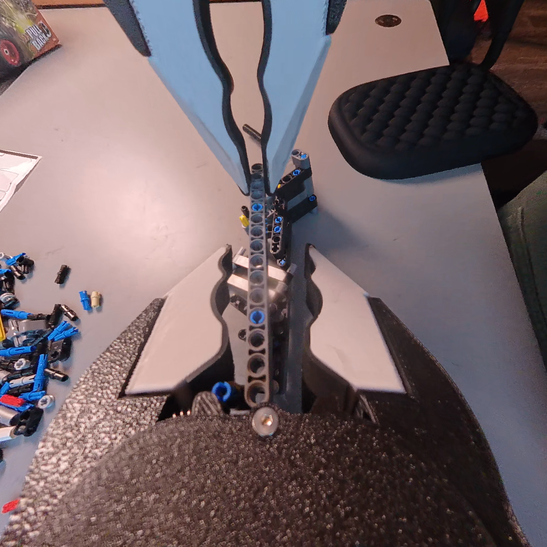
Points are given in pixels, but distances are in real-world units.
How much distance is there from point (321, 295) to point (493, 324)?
14.8cm

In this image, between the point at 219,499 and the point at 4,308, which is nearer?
the point at 219,499

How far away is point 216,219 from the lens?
211mm

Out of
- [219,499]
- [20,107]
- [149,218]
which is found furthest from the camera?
[20,107]

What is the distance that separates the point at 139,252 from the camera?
7.91 inches

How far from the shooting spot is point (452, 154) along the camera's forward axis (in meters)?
0.208

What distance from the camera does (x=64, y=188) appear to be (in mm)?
237

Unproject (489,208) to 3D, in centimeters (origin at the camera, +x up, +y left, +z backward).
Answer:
(5.5, -18.2, -19.9)

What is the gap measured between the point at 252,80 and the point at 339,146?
16.0 centimetres

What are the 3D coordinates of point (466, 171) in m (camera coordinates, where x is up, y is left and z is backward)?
(0.094, -0.177, -0.217)

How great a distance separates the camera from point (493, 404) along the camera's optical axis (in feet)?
0.466

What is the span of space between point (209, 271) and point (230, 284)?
1.04 inches

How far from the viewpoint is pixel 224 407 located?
80 millimetres

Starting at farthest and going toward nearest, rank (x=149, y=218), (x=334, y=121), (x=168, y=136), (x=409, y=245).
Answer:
(x=168, y=136) → (x=334, y=121) → (x=149, y=218) → (x=409, y=245)

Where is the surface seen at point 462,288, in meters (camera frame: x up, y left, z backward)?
(-0.011, -0.138, -0.173)

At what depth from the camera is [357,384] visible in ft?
0.210

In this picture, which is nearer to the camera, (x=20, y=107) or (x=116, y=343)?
(x=116, y=343)

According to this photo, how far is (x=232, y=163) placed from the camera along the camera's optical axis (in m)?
0.109

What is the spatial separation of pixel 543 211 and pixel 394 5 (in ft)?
1.318

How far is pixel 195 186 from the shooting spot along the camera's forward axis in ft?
0.751

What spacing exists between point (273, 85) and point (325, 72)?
11.09 inches

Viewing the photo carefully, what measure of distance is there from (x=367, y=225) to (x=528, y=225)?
0.112m

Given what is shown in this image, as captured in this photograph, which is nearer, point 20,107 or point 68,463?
point 68,463
